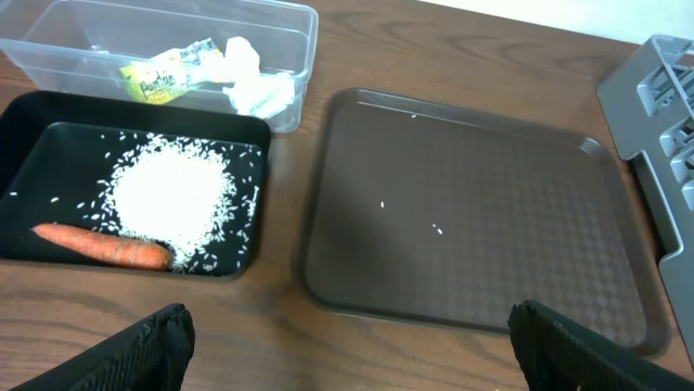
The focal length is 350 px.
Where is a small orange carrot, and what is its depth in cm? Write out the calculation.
Pixel: (119, 251)
Edge pixels: (37, 234), (170, 261)
Span in pixels = √((170 − 37)² + (261 − 234)²) = 136 px
Real span ≈ 13.4 cm
Distance = focal length × real span / span in pixels = 350 × 13.4 / 136 = 34.5 cm
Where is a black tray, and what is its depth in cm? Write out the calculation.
Pixel: (471, 216)
Edge pixels: (310, 194), (641, 242)
Span in pixels = √((641 − 310)² + (242 − 194)²) = 334 px
Real span ≈ 41.2 cm
Distance = focal length × real span / span in pixels = 350 × 41.2 / 334 = 43.2 cm
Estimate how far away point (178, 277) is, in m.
0.33
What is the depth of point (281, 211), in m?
0.40
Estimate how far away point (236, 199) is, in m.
0.40
